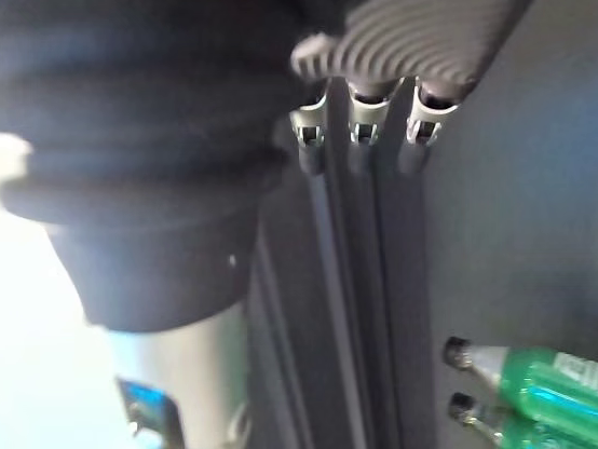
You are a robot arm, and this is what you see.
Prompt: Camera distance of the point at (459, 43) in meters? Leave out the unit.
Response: 0.071

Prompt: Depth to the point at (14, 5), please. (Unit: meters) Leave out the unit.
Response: 0.040

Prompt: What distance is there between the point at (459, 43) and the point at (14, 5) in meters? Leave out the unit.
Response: 0.077

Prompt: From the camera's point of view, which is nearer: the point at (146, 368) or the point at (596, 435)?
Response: point at (146, 368)

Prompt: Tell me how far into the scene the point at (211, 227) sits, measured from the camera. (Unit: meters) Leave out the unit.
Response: 0.061

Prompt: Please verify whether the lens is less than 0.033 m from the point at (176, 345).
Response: no

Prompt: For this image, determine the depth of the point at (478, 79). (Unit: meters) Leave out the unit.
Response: 0.088

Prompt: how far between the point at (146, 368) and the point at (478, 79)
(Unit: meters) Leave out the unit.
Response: 0.109

